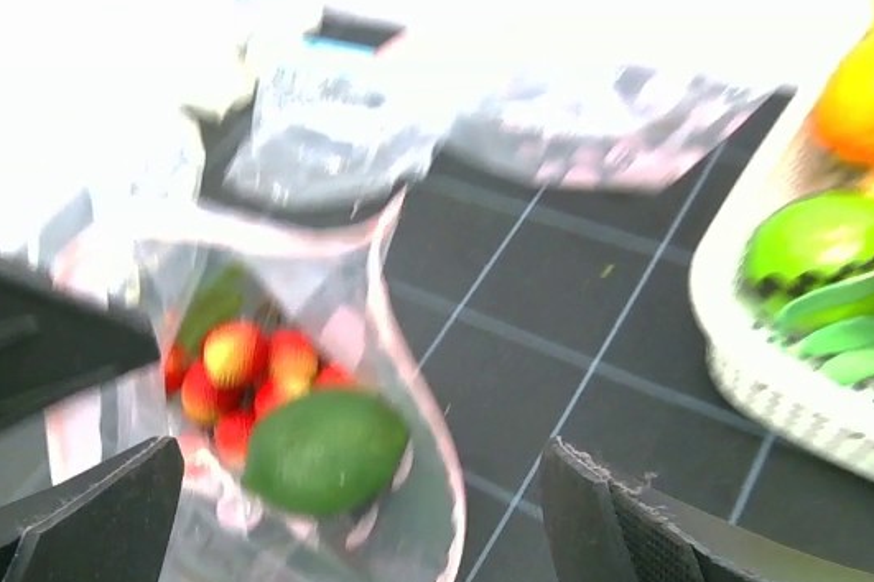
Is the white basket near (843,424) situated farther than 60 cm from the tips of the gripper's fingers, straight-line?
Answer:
nope
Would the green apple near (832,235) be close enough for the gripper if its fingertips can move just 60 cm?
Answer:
yep
